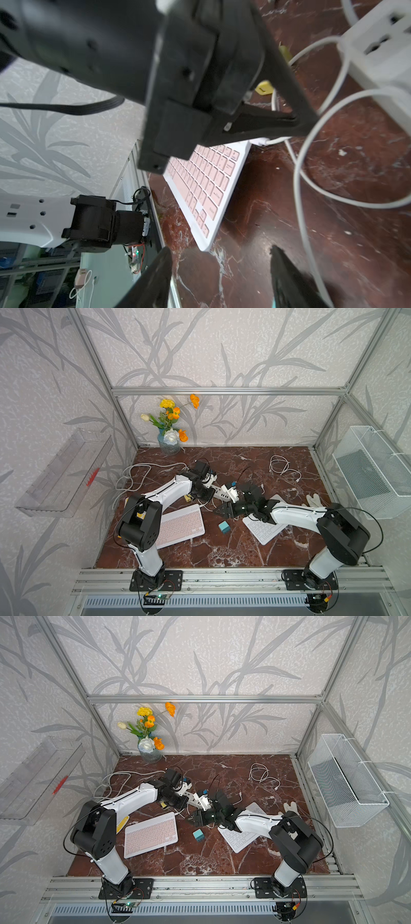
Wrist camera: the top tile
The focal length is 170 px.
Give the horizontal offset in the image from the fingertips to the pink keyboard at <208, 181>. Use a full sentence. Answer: With respect to the gripper tips, the lateral displacement of the pink keyboard at <208, 181> is 16 millimeters to the left.
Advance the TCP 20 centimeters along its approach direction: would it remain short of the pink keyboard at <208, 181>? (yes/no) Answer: No
